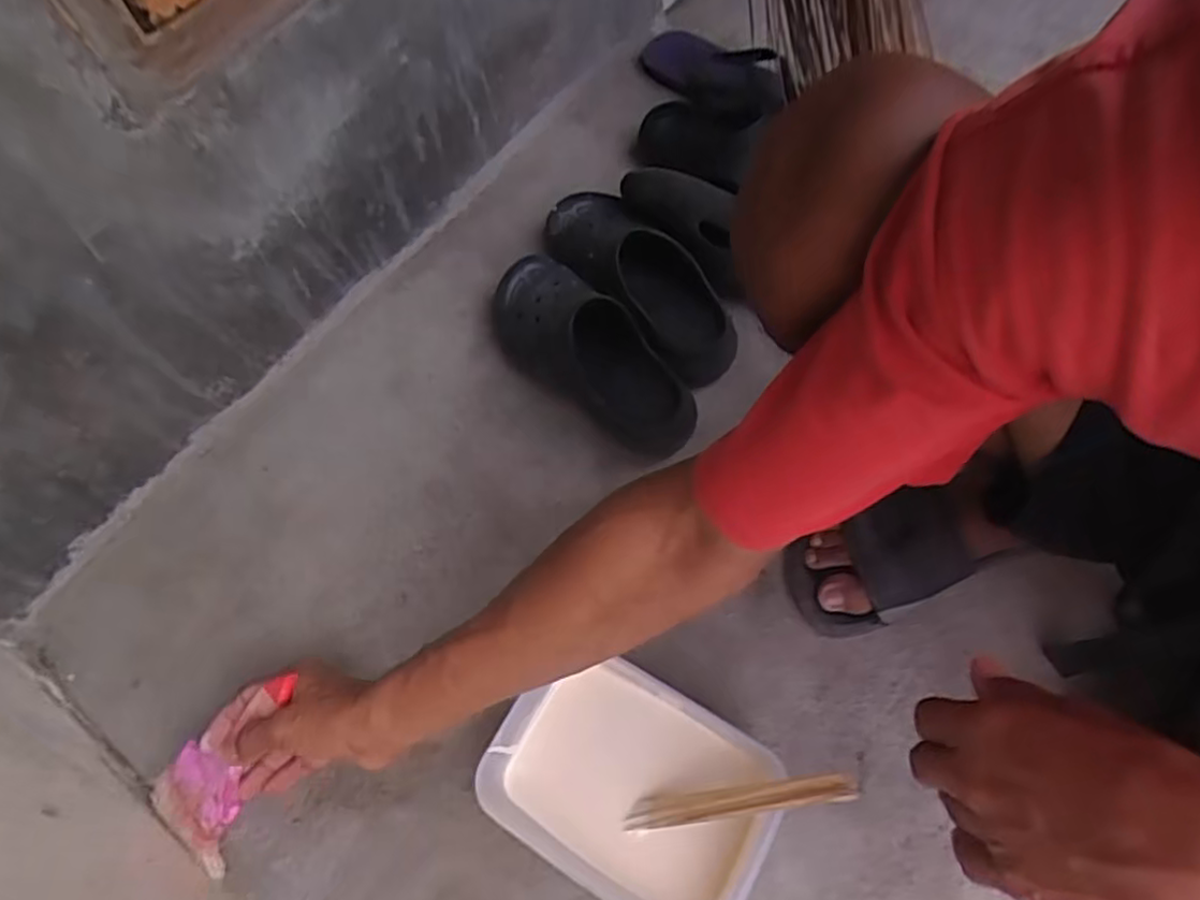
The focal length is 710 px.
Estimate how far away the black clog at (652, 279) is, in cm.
71.1
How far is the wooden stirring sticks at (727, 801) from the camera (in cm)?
48.8
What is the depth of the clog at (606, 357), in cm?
67.9
